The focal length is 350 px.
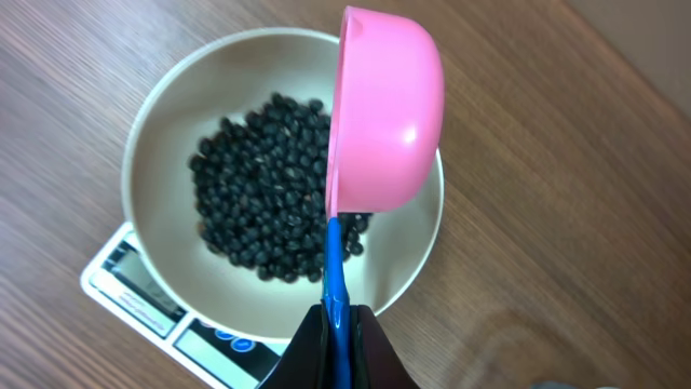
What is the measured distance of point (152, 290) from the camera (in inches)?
9.70

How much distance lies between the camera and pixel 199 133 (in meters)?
0.224

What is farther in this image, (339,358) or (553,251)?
(553,251)

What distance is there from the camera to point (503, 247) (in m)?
0.317

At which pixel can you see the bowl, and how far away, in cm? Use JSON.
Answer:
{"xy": [162, 119], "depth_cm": 18.7}

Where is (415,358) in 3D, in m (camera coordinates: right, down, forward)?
(0.062, 0.138, 0.293)

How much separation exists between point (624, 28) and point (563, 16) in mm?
74

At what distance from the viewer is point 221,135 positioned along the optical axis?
0.765 ft

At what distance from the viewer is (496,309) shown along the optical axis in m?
0.311

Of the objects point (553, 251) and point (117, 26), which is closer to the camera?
point (117, 26)

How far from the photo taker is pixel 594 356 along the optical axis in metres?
0.325

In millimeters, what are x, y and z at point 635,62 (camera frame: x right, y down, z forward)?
(307, -138, 363)

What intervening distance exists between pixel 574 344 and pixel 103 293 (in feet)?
1.303

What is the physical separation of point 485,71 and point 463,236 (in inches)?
6.18

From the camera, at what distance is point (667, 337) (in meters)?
0.341

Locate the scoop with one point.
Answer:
(389,108)

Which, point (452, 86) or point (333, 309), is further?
point (452, 86)

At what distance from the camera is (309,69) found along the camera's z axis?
22.4 cm

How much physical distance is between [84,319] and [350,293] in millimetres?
197
